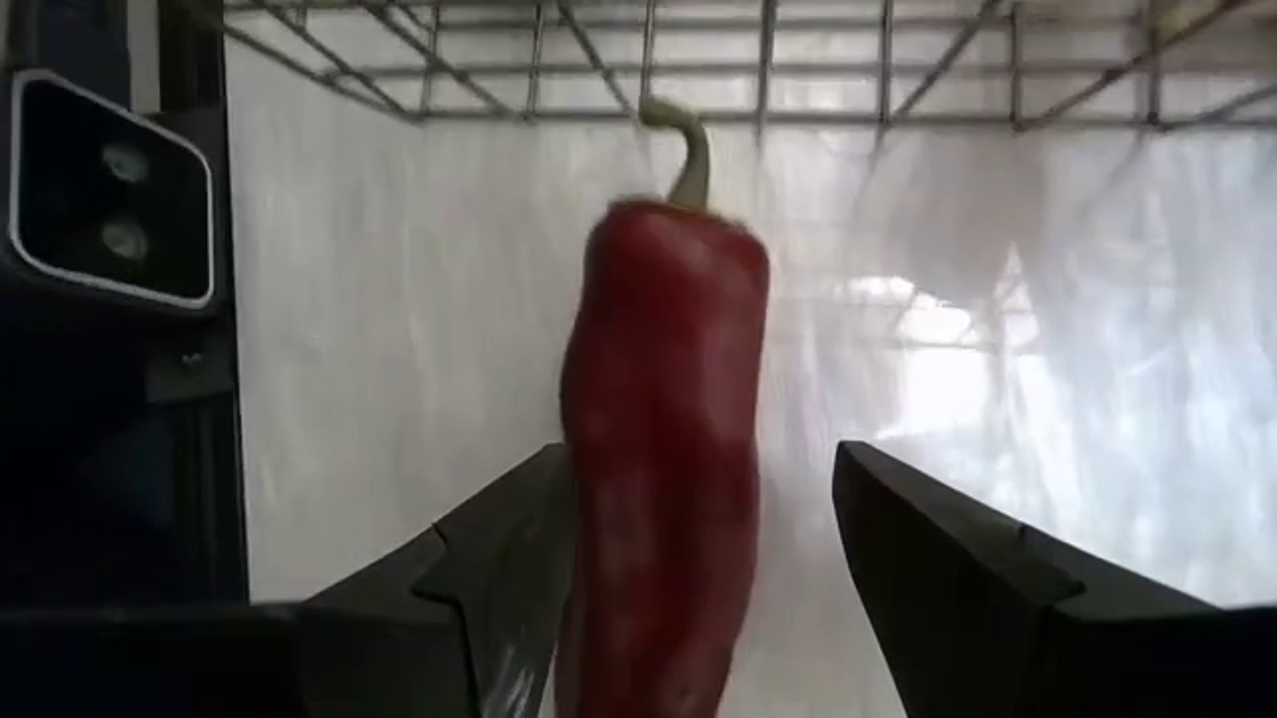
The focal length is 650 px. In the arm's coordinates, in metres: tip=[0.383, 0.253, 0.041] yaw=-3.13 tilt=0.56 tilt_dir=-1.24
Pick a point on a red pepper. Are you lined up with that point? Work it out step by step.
Red pepper: pixel (663, 361)
Where the gripper would land: (706, 472)
Error right in the image ≈ -0.007 m
Error up in the image ≈ 0.018 m
Image right, in the arm's axes = (cos(yaw), sin(yaw)) = (cos(-3.13), sin(-3.13)) = (-1.000, -0.012)
Image up, in the arm's axes = (-sin(yaw), cos(yaw)) = (0.012, -1.000)
Move = error right * image right + error up * image up = -0.007 * (-1.000, -0.012) + 0.018 * (0.012, -1.000) = (0.007, -0.018) m
New position = tip + move = (0.383, 0.253) + (0.007, -0.018) = (0.390, 0.235) m
Length of the move = sqrt(0.007^2 + (-0.018)^2) = 0.019 m
Lined up (within 0.02 m)? 0.019 < 0.02, so yes
